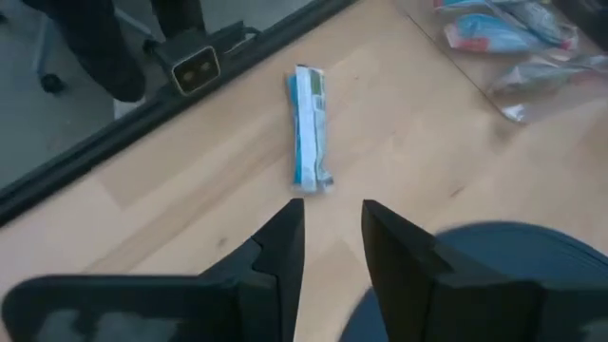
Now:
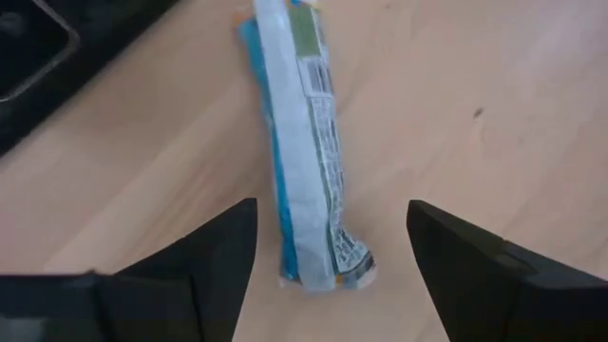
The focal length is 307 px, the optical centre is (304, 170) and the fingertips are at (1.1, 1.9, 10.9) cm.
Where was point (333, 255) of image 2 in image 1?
[316, 173]
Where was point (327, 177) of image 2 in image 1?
[318, 144]
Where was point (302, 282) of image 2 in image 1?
[302, 183]
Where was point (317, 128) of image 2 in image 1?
[316, 124]
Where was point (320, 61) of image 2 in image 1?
[321, 97]
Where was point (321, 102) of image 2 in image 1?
[320, 114]
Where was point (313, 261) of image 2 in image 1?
[307, 174]
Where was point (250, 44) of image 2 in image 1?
[291, 86]
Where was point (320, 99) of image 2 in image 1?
[319, 113]
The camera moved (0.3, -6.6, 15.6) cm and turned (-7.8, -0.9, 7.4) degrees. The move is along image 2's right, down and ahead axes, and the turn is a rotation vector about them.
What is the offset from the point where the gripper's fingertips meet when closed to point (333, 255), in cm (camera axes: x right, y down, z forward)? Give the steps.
Same point in image 1: (316, 173)
Lens distortion: small
Corrected for the turn = (316, 173) rotated by (7.8, 0.9, -7.4) degrees = (319, 129)
Parallax in y = 129 - 255 = -126 px
Pixels from centre = 129 - 170 = -41 px
Depth = (focal length × move down - pixels from centre × move ahead) / parallax = (307 × (-6.6) - (-41) × 15.6) / (-126) = (-2026.2 - (-639.6)) / (-126) = -1386.6 / (-126) = 11.0 cm
Right of the camera = (x - centre x) × depth / focal length = (333 - 304) × 11.0 / 307 = 1.0 cm
Down from the camera = (y - centre y) × depth / focal length = (255 - 170) × 11.0 / 307 = 3.0 cm
From the fingertips = (right, down, depth) - fingertips = (1.0, 3.0, 11.0) - (1.1, 1.9, 10.9) = (-0.1, 1.1, 0.1) cm
If I closed now, would that point be between the fingertips? maybe
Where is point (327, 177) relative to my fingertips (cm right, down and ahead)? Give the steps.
Same point in image 1: (318, 144)
Lens distortion: small
Corrected for the turn = (318, 144) rotated by (7.8, 0.9, -7.4) degrees = (317, 99)
Parallax in y = 99 - 177 = -78 px
Pixels from centre = 99 - 170 = -71 px
Depth = (focal length × move down - pixels from centre × move ahead) / parallax = (307 × (-6.6) - (-71) × 15.6) / (-78) = (-2026.2 - (-1107.6)) / (-78) = -918.6 / (-78) = 11.8 cm
Right of the camera = (x - centre x) × depth / focal length = (327 - 304) × 11.8 / 307 = 0.9 cm
Down from the camera = (y - centre y) × depth / focal length = (177 - 170) × 11.8 / 307 = 0.3 cm
From the fingertips = (right, down, depth) - fingertips = (0.9, 0.3, 11.8) - (1.1, 1.9, 10.9) = (-0.2, -1.6, 0.9) cm
If I closed now, would that point be between the fingertips? maybe
